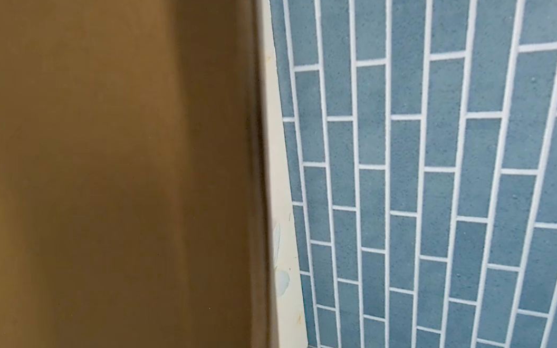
- From where this photo was taken, how far away is pixel (432, 95)?
- 431 millimetres
- Is it the case that pixel (318, 238) is closer to the camera than pixel (329, 100)?
- no
- Guess how far pixel (475, 106) is from the lens.
- 418 millimetres
- Between pixel (370, 235) and pixel (515, 99), what's closest to the camera?
- pixel (515, 99)
